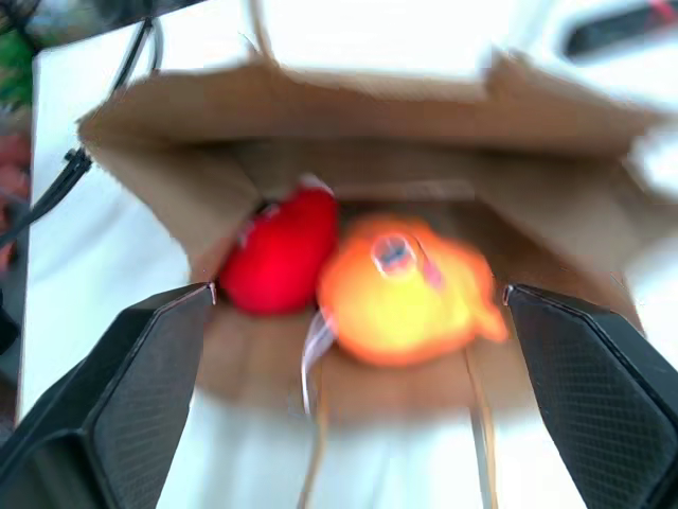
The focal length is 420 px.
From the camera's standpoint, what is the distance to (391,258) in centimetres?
20.2

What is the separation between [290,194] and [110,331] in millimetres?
179

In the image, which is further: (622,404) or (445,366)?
(445,366)

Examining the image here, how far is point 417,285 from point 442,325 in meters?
0.021

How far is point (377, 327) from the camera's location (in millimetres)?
192

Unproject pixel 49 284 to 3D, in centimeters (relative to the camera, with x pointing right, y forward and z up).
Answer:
(-19.6, 28.5, -2.2)

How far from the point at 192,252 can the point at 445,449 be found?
15.1 cm

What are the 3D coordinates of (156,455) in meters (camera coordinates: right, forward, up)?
(-0.031, 0.071, -0.035)

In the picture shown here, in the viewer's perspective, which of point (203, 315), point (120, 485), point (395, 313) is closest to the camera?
point (120, 485)

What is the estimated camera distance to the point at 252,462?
20.5cm

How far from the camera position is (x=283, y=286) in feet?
0.702

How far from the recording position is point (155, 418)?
0.233 ft

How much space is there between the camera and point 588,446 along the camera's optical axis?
0.070 m

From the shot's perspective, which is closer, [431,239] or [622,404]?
[622,404]

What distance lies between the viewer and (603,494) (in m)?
0.068

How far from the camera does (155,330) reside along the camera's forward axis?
69 mm

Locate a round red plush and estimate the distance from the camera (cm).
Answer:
(278,252), 21.5 cm
